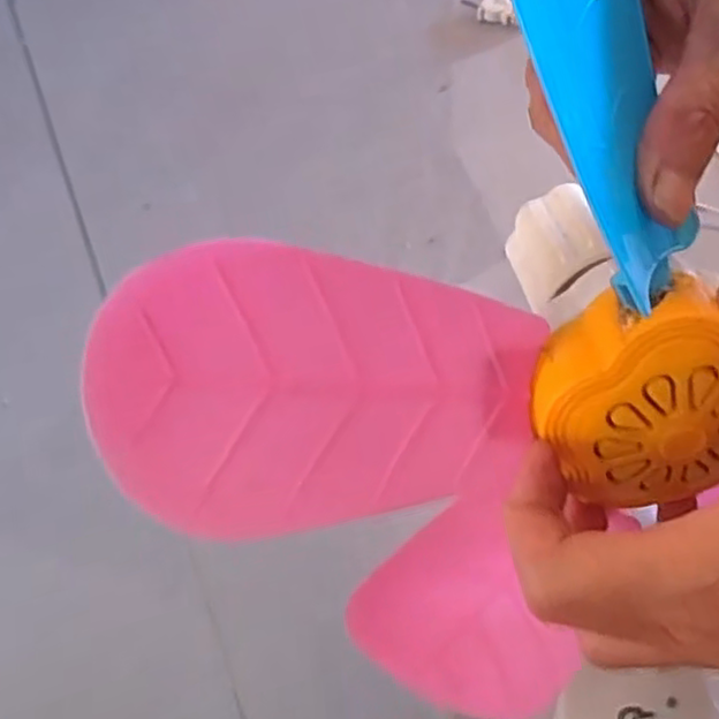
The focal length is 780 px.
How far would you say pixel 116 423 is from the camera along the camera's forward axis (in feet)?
0.706

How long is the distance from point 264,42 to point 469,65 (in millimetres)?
153

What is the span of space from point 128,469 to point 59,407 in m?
0.268

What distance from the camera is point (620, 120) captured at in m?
0.185

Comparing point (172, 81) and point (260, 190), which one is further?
point (172, 81)

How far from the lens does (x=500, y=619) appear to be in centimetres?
29.1

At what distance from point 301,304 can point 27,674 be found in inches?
11.25

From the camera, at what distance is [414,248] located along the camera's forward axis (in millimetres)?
469

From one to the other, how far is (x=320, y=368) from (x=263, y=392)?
0.016 m

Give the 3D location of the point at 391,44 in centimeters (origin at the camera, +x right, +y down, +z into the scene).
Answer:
(2.2, -22.7, 53.4)

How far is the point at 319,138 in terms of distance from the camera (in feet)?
1.671

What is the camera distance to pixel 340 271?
0.669ft

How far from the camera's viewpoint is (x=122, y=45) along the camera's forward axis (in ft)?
1.894

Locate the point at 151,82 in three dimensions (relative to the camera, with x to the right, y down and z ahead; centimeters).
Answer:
(-15.1, -20.3, 56.0)

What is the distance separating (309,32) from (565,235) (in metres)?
0.357

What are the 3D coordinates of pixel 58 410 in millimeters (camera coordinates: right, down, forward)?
(-164, 24, 461)

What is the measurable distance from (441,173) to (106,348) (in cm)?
31.7

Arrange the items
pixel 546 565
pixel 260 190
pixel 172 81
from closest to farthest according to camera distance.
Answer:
pixel 546 565 → pixel 260 190 → pixel 172 81

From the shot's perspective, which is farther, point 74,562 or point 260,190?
point 260,190

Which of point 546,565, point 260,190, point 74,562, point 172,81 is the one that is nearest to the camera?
point 546,565

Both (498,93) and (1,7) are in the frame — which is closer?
(498,93)

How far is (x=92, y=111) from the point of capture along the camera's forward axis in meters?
0.563

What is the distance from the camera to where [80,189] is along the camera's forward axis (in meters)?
0.547
